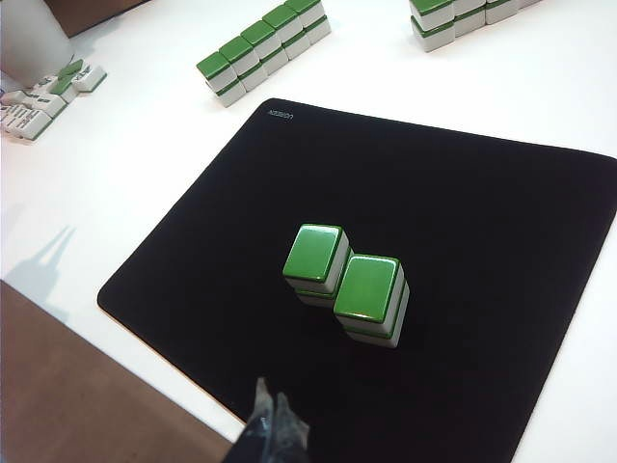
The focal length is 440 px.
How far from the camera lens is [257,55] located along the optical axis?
51.9 centimetres

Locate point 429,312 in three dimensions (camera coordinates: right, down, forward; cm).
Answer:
(7.8, 5.5, 29.6)

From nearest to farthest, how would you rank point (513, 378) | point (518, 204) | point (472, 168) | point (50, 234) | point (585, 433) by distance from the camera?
point (585, 433) → point (513, 378) → point (518, 204) → point (472, 168) → point (50, 234)

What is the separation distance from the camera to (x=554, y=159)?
12.99 inches

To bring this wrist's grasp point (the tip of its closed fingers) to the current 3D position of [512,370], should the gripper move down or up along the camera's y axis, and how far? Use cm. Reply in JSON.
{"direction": "down", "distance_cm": 4.5}

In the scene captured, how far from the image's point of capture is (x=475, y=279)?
0.978 feet

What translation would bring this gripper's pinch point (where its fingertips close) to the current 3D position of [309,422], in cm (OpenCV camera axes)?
(0.6, 8.6, 18.6)

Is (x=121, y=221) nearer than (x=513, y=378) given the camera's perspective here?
No

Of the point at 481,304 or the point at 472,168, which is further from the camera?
the point at 472,168

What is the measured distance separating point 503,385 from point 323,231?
148mm

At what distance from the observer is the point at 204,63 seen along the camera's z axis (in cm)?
52.3

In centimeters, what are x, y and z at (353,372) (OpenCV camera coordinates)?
(2.6, 9.4, 29.0)

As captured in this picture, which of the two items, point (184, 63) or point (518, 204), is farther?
point (184, 63)

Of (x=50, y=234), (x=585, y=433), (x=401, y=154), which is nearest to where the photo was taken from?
(x=585, y=433)

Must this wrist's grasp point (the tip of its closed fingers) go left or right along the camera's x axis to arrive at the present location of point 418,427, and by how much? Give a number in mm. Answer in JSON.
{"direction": "right", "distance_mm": 70}

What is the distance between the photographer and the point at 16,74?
2.478 feet

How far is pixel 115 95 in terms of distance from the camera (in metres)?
0.666

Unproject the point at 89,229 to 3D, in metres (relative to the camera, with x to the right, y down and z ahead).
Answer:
(-0.251, -0.001, 0.491)

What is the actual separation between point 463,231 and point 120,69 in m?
0.630

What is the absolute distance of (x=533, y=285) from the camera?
28.3cm

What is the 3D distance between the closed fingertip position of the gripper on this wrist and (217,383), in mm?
245

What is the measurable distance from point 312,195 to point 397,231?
91 millimetres

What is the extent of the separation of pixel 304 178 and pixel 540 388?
0.829 ft

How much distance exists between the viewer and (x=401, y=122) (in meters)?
0.409

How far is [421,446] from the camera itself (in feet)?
0.828

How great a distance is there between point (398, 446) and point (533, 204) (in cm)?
18.9

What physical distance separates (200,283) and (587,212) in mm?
302
